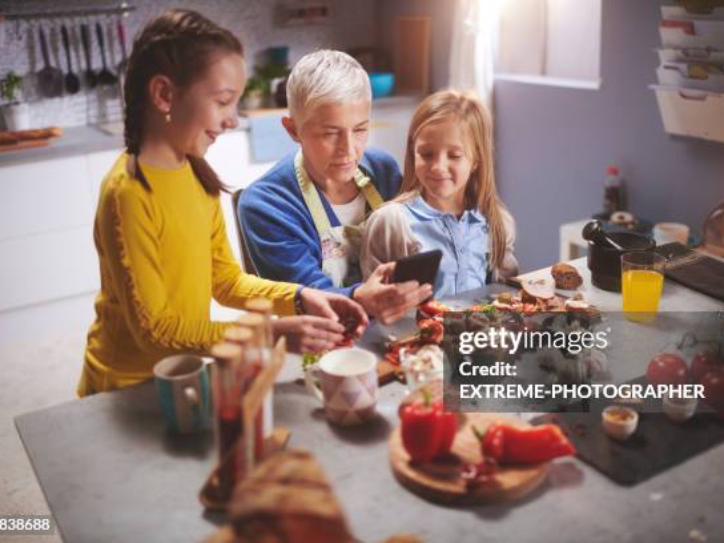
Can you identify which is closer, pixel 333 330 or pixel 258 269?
pixel 333 330

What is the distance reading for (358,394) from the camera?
48.4 inches

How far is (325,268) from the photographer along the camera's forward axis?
1863mm

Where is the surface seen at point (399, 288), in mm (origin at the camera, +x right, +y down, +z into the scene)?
(73, 32, 1480)

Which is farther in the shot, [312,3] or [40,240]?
[312,3]

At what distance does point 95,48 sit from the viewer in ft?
12.8

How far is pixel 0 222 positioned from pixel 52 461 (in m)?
2.47

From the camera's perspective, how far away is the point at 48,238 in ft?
11.4

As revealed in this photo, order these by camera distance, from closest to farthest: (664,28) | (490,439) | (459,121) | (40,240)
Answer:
(490,439) < (459,121) < (664,28) < (40,240)

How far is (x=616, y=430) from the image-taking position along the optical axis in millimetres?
1167

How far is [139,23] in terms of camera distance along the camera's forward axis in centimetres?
398

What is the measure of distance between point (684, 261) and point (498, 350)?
76cm

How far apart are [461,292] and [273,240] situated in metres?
0.47

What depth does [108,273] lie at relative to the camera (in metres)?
1.39

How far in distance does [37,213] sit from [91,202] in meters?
0.23

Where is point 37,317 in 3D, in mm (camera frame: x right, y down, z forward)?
(-1519, 215, 3604)

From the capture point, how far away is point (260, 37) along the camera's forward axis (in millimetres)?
4303

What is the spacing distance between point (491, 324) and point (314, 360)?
1.11 feet

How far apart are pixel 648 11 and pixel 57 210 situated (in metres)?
2.64

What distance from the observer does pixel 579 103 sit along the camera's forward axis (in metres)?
3.42

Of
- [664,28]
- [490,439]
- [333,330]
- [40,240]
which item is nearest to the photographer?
[490,439]

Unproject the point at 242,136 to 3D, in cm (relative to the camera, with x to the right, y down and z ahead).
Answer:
(-58, -66, 375)
